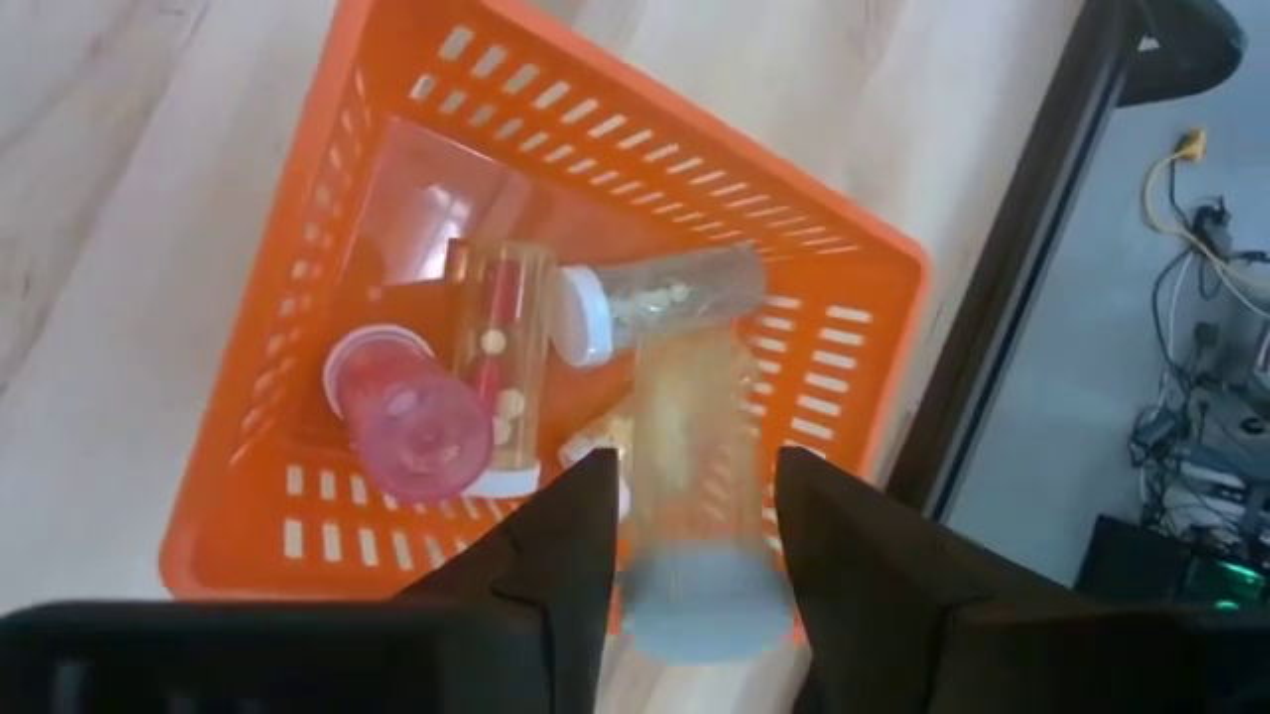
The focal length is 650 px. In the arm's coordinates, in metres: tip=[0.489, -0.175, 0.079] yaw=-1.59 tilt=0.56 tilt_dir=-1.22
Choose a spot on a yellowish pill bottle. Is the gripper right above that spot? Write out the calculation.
Yellowish pill bottle: at (687, 447)
Going straight down, the gripper lands at: (686, 462)
Error right in the picture ≈ 0.001 m
Error up in the picture ≈ 0.002 m
Picture right, in the arm's axes = (cos(yaw), sin(yaw)) = (cos(-1.59), sin(-1.59)) = (-0.019, -1.000)
Picture up, in the arm's axes = (-sin(yaw), cos(yaw)) = (1.000, -0.019)
Move = error right × picture right + error up × picture up = 0.001 × (-0.019, -1.000) + 0.002 × (1.000, -0.019) = (0.002, -0.001) m
Goal = tip + move = (0.489, -0.175) + (0.002, -0.001) = (0.491, -0.176) m
Distance to move = √(0.002² + (-0.001)²) = 0.002 m
Lined up (within 0.02 m)? 0.002 < 0.02, so yes
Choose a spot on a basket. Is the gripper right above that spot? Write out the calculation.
Basket: at (834, 298)
Going straight down, the gripper lands at: (686, 462)
Error right in the picture ≈ 0.082 m
Error up in the picture ≈ 0.023 m
Picture right, in the arm's axes = (cos(yaw), sin(yaw)) = (cos(-1.59), sin(-1.59)) = (-0.019, -1.000)
Picture up, in the arm's axes = (-sin(yaw), cos(yaw)) = (1.000, -0.019)
Move = error right × picture right + error up × picture up = 0.082 × (-0.019, -1.000) + 0.023 × (1.000, -0.019) = (0.021, -0.082) m
Goal = tip + move = (0.489, -0.175) + (0.021, -0.082) = (0.510, -0.257) m
Distance to move = √(0.021² + (-0.082)²) = 0.085 m
Lined up (within 0.02 m)? 0.085 ≥ 0.02, so no
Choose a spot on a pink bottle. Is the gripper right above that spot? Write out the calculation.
Pink bottle: at (407, 421)
Going straight down, the gripper lands at: (686, 462)
Error right in the picture ≈ -0.040 m
Error up in the picture ≈ 0.005 m
Picture right, in the arm's axes = (cos(yaw), sin(yaw)) = (cos(-1.59), sin(-1.59)) = (-0.019, -1.000)
Picture up, in the arm's axes = (-sin(yaw), cos(yaw)) = (1.000, -0.019)
Move = error right × picture right + error up × picture up = -0.040 × (-0.019, -1.000) + 0.005 × (1.000, -0.019) = (0.006, 0.040) m
Goal = tip + move = (0.489, -0.175) + (0.006, 0.040) = (0.495, -0.135) m
Distance to move = √(0.006² + 0.040²) = 0.040 m
Lined up (within 0.02 m)? 0.040 ≥ 0.02, so no
